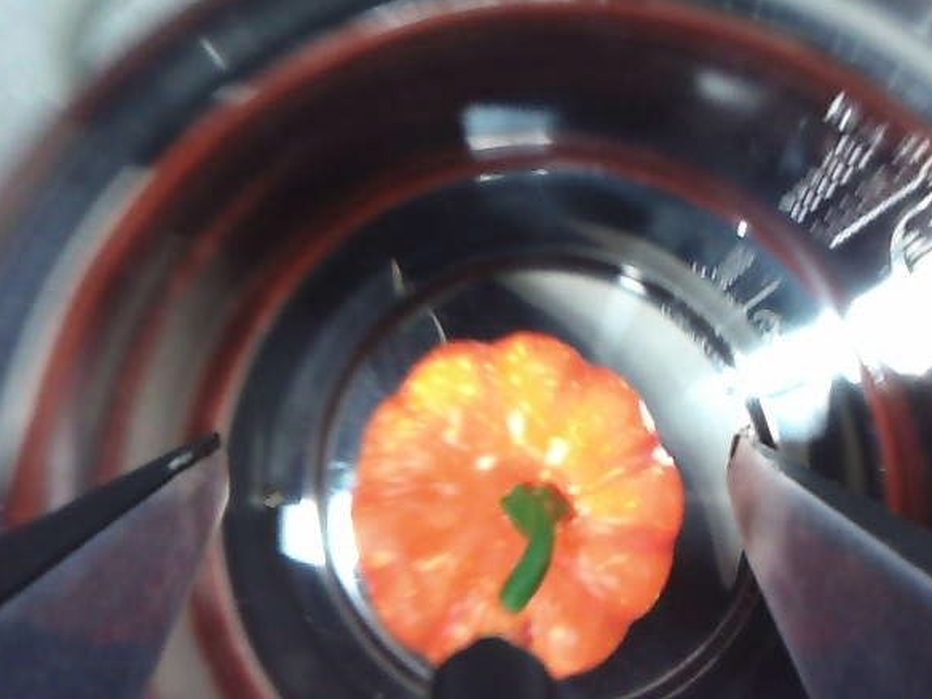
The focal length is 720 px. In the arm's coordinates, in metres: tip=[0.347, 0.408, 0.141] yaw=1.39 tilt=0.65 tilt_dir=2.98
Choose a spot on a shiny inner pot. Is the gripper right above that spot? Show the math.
Shiny inner pot: pixel (484, 173)
Where the gripper would land: (480, 457)
Offset right in the image: about 0.000 m
Offset up in the image: about 0.085 m
Image right, in the arm's axes = (cos(yaw), sin(yaw)) = (cos(1.39), sin(1.39)) = (0.180, 0.984)
Image up, in the arm's axes = (-sin(yaw), cos(yaw)) = (-0.984, 0.180)
Move = offset right * image right + offset up * image up = 0.000 * (0.180, 0.984) + 0.085 * (-0.984, 0.180) = (-0.084, 0.015) m
Target = tip + move = (0.347, 0.408) + (-0.084, 0.015) = (0.263, 0.423) m
Length of the move = sqrt((-0.084)^2 + 0.015^2) = 0.085 m
Lined up (within 0.02 m)? 0.085 >= 0.02, so no
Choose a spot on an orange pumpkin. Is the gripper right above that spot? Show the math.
Orange pumpkin: pixel (454, 477)
Where the gripper would land: (480, 457)
Offset right in the image: about -0.005 m
Offset up in the image: about -0.005 m
Image right, in the arm's axes = (cos(yaw), sin(yaw)) = (cos(1.39), sin(1.39)) = (0.180, 0.984)
Image up, in the arm's axes = (-sin(yaw), cos(yaw)) = (-0.984, 0.180)
Move = offset right * image right + offset up * image up = -0.005 * (0.180, 0.984) + (-0.005) * (-0.984, 0.180) = (0.004, -0.006) m
Target = tip + move = (0.347, 0.408) + (0.004, -0.006) = (0.351, 0.402) m
Length of the move = sqrt(0.004^2 + (-0.006)^2) = 0.007 m
Lined up (within 0.02 m)? 0.007 < 0.02, so yes
